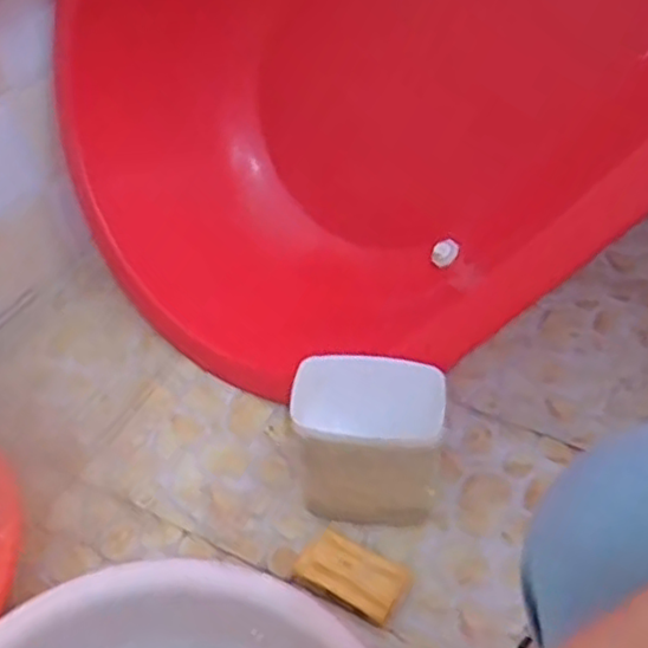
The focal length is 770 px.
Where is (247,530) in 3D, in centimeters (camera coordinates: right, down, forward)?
(-8.3, 22.3, 83.9)

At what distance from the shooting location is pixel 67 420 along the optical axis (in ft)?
3.124

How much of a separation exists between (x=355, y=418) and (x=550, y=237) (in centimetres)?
62.0

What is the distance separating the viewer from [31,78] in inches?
37.94

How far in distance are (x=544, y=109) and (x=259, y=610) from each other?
67.3 cm

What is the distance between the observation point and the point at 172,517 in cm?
84.4

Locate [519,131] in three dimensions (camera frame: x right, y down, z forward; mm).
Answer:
(262, -257, 1034)

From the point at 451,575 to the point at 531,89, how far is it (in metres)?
0.556

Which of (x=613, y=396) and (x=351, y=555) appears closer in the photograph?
(x=351, y=555)

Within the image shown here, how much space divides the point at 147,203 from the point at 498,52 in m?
0.466

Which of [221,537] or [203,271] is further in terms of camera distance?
[203,271]

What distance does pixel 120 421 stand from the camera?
3.099 ft

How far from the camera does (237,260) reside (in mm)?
1035

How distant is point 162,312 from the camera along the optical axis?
98.1cm

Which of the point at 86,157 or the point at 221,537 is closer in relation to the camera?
the point at 221,537

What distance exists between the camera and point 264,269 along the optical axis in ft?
3.435

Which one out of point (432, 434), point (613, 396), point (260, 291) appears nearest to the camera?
point (432, 434)

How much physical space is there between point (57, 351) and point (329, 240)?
391 millimetres

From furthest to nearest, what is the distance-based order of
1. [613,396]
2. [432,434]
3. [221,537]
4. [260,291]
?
[260,291] → [613,396] → [221,537] → [432,434]

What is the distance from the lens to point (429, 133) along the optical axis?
103.2 centimetres

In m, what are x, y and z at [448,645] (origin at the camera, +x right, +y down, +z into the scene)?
(0.121, 0.312, 0.752)

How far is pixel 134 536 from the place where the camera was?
2.721ft

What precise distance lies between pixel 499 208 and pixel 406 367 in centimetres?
52.5
